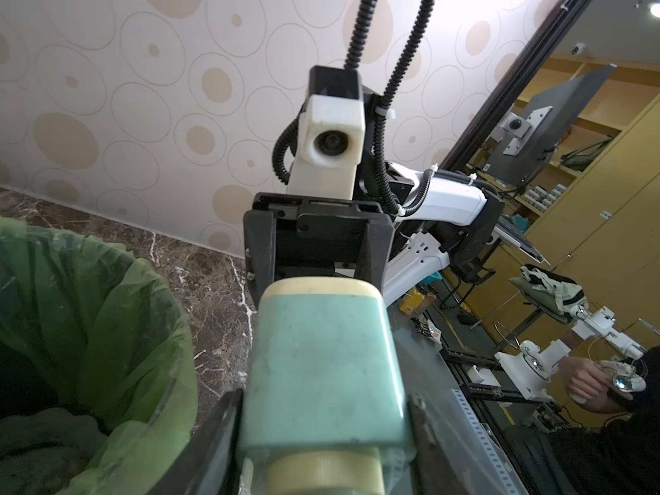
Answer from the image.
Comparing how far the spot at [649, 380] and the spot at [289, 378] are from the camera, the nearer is the spot at [289, 378].
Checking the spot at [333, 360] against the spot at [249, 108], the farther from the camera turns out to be the spot at [249, 108].
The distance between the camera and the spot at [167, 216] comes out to 26.4 inches.
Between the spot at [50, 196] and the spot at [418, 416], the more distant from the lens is the spot at [50, 196].
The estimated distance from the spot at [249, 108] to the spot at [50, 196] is 18.5 inches.
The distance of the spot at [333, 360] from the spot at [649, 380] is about 43.9 inches.
